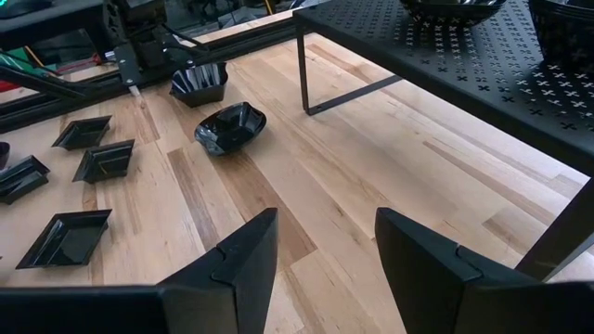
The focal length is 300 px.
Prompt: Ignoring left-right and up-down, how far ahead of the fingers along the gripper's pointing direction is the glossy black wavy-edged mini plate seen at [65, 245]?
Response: 15.2 centimeters.

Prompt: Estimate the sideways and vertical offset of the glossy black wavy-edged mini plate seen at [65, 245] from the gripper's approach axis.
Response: 24.7 centimeters to the left / 12.0 centimeters down.

